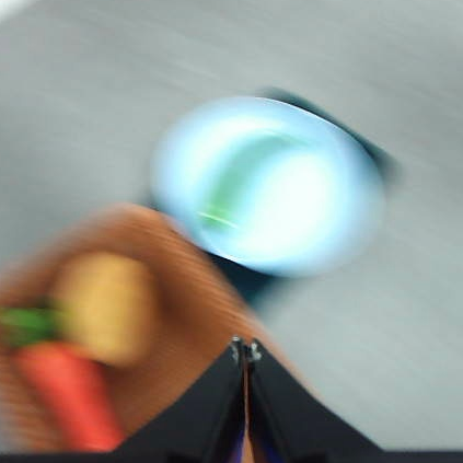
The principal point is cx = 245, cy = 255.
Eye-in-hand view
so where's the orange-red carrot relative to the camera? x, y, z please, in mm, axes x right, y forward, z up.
[-143, 397, -99]
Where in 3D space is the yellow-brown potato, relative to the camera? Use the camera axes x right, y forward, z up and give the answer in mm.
[-118, 409, -31]
